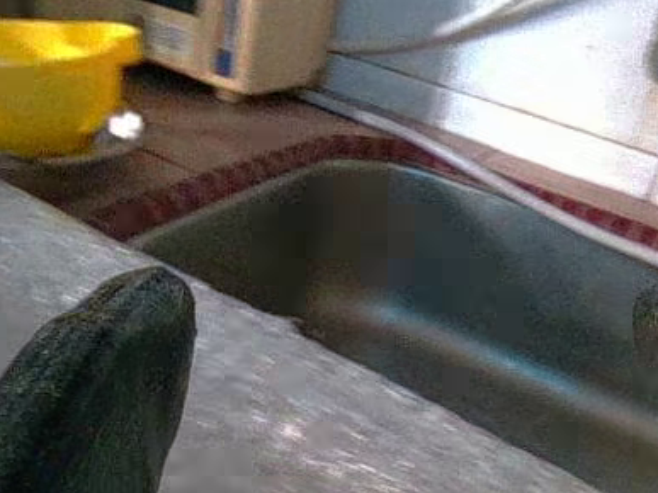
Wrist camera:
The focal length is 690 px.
[request] Which is more close to camera, point <240, 43> or point <114, 454>? Reply in plain English.
[reply] Between point <114, 454> and point <240, 43>, the nearer to the camera turns out to be point <114, 454>.
[request] i need the depth for point <454, 301>
Reply in plain English.
[reply] From the lens, point <454, 301> is about 541 mm away.
[request] What is the Euclidean distance between the steel sink at <463, 318> and point <454, 301>? Reply in plain English.
[reply] Going straight from the steel sink at <463, 318> to point <454, 301> covers 15 mm.
[request] Which one is closer to the lens, point <612, 106> or point <347, 33>, in this image? Reply in plain English.
[reply] Between point <612, 106> and point <347, 33>, the one more in the foreground is point <612, 106>.
[request] Checking: how far is the steel sink at <463, 318> from my camera right now? Reply in plain English.
[reply] The distance between the camera and the steel sink at <463, 318> comes out to 542 mm.
[request] Depth estimate for point <517, 424>, please. Reply in plain English.
[reply] Along the camera's viewing axis, point <517, 424> is 495 mm out.
[request] Depth to point <334, 362>, please. Reply in plain English.
[reply] Along the camera's viewing axis, point <334, 362> is 207 mm out.
